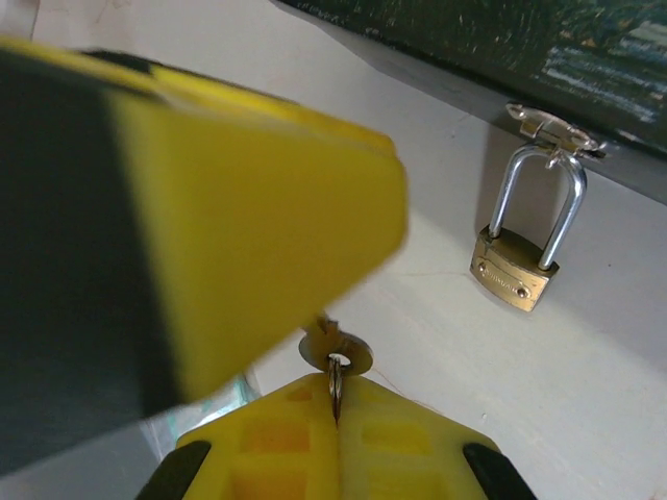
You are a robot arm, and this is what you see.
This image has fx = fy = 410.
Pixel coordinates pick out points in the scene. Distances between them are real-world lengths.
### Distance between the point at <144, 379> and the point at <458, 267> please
161 millimetres

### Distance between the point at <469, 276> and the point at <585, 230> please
49 millimetres

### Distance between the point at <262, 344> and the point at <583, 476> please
169 millimetres

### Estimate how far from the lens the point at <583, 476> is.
157 millimetres

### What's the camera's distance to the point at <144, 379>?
46 millimetres

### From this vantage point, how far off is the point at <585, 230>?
157 millimetres

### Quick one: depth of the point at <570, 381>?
159 millimetres

